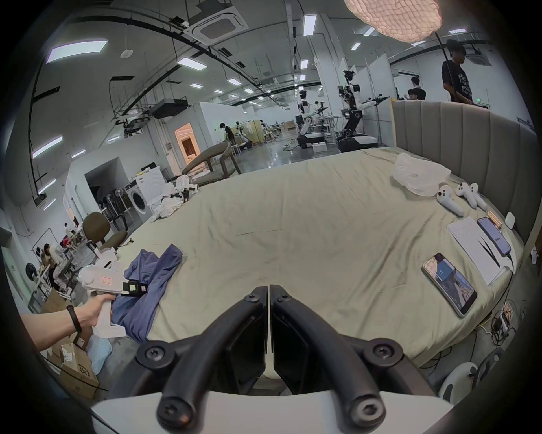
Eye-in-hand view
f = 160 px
distance camera to pixel x=214, y=210: 0.736 m
depth order pixel x=363, y=273 vs pixel x=403, y=158 - farther: Pixel x=403, y=158
the shirt at x=153, y=282/pixel x=387, y=118 closer to camera: The shirt at x=153, y=282
